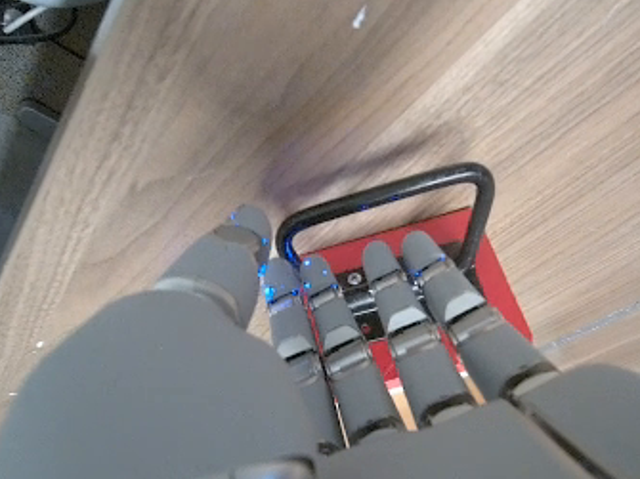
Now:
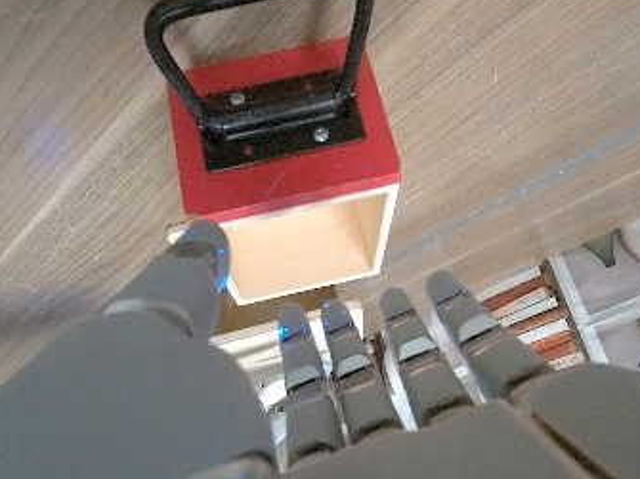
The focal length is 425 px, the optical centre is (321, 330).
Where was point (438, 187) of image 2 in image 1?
[578, 291]
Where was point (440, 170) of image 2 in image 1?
[584, 274]
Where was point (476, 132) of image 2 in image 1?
[634, 234]
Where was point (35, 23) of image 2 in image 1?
[198, 180]
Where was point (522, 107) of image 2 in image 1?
out of view
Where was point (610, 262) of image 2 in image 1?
out of view
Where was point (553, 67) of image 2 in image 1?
out of view
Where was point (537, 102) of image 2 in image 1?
out of view
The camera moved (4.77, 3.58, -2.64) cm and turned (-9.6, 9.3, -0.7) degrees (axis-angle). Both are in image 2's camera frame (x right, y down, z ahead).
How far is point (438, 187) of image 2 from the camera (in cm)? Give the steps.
Same point in image 1: (578, 291)
Lens distortion: small, but non-square pixels can throw off triangulation
Estimated depth: about 41.6 cm
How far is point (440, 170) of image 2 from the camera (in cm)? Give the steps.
Same point in image 1: (584, 274)
Lens distortion: small, but non-square pixels can throw off triangulation
Estimated depth: about 38.9 cm
